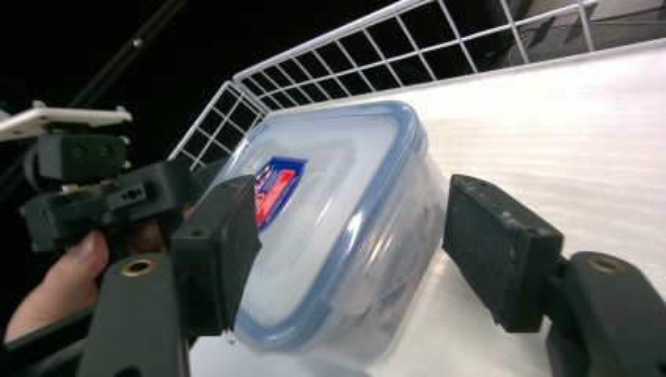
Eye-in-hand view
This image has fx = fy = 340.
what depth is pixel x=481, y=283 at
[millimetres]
Pixel x=481, y=283 sits about 85mm away.
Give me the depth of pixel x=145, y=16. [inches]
It's roughly 40.4in from the lens.
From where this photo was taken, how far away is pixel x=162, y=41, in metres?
Around 1.047m.
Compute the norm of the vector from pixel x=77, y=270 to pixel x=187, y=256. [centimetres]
The distance is about 16.0cm.
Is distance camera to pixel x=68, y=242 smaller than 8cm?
no
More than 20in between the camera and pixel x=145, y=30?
yes
